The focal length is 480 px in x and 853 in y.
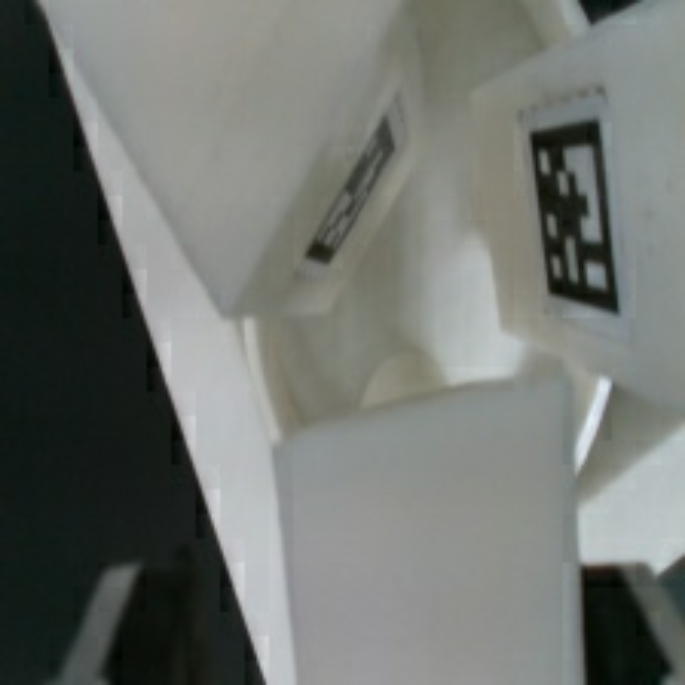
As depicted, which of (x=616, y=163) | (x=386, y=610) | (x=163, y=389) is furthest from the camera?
(x=163, y=389)

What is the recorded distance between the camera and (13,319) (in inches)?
6.25

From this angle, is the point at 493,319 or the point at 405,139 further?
the point at 493,319

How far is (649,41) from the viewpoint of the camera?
71 millimetres

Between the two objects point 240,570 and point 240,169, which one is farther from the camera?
point 240,570

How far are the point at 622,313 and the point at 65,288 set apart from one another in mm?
157

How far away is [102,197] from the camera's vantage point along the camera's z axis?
153 mm

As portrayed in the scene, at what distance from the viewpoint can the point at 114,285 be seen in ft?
0.513

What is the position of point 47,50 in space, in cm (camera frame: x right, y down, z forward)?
(-9.2, -5.0, 14.9)

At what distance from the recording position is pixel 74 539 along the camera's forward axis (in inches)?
6.59

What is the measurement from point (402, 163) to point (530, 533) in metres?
0.068

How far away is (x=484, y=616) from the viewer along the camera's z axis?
0.193ft

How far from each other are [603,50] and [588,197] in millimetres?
15

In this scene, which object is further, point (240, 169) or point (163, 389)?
point (163, 389)

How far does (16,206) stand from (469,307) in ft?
0.475

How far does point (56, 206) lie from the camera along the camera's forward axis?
0.506 feet

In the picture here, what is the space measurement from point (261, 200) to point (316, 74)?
12 millimetres

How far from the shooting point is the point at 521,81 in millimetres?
103

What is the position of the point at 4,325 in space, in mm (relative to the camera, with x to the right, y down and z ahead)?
(-113, -2, 159)

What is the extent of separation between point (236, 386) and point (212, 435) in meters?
0.010

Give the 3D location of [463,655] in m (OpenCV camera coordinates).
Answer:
(0.014, 0.022, 0.059)

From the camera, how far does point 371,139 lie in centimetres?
8.3

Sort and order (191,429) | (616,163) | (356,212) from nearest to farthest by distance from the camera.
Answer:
(616,163) < (356,212) < (191,429)
